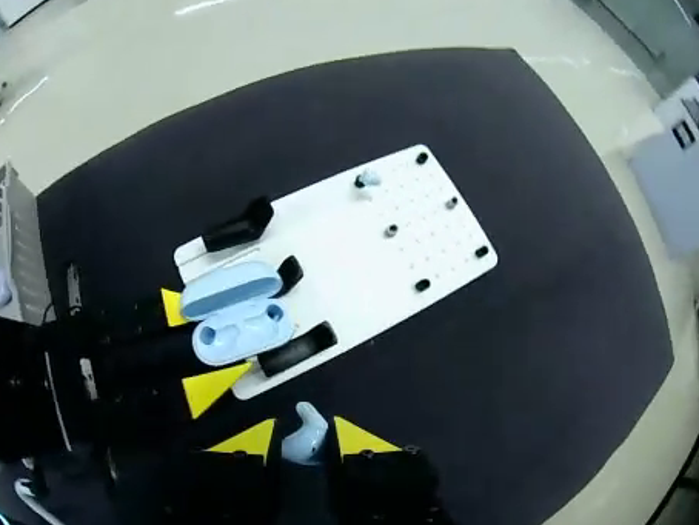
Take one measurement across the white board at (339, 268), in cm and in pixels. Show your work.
True span ≈ 15.9 cm
Edge pixels: (302, 189), (373, 338)
Span in the image = √((373 − 302)² + (338 − 189)²) = 165 px
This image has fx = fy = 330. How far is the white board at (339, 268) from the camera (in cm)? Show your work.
Distance = focal length × true span ÷ span in the image = 330 × 15.9 ÷ 165 = 31.8 cm
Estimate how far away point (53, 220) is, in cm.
30.0
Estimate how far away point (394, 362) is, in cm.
28.6
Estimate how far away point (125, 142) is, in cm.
32.1
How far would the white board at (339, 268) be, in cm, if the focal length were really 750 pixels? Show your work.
Distance = focal length × true span ÷ span in the image = 750 × 15.9 ÷ 165 = 72.3 cm
